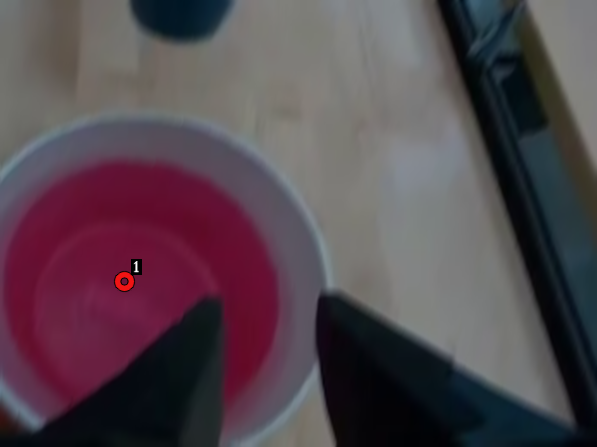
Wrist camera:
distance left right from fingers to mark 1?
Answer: 57 mm to the left.
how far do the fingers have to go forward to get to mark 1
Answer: About 159 mm.
